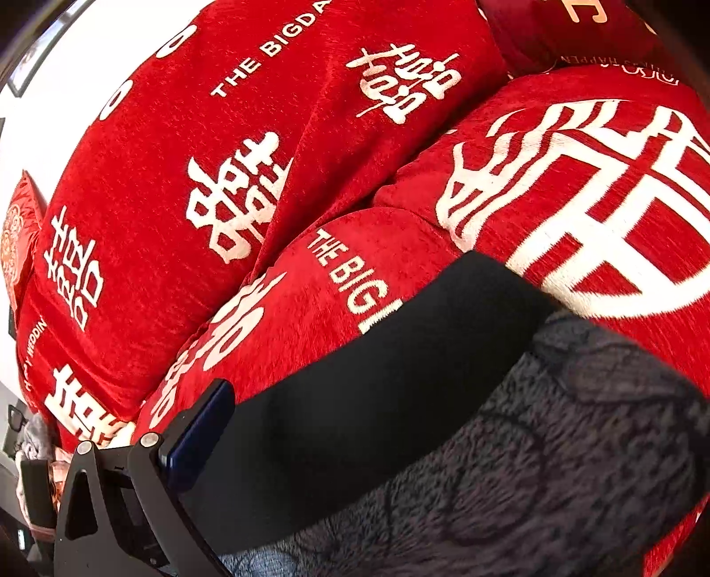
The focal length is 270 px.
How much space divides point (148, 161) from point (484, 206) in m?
0.494

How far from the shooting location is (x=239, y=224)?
1.239ft

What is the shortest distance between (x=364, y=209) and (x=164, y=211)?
12.61 inches

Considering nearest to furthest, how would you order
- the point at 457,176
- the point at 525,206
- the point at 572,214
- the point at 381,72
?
the point at 572,214 → the point at 525,206 → the point at 457,176 → the point at 381,72

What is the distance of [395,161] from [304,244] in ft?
0.581

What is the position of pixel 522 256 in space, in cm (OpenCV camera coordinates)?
(11.2, -2.9, 14.5)

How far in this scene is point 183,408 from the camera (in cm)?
28.7

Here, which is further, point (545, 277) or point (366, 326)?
point (366, 326)

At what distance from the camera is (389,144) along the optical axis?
0.328 m

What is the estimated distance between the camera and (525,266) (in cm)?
14.1

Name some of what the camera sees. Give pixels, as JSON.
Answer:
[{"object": "pants", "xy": [377, 400]}]

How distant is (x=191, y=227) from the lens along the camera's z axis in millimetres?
366

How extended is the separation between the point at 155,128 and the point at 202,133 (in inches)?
3.99

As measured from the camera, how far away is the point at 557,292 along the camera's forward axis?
0.118 meters

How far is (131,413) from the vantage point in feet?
1.687

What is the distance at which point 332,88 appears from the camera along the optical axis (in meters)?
0.298

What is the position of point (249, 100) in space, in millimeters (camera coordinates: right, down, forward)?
(-155, -322, 325)

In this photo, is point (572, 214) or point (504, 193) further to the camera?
point (504, 193)
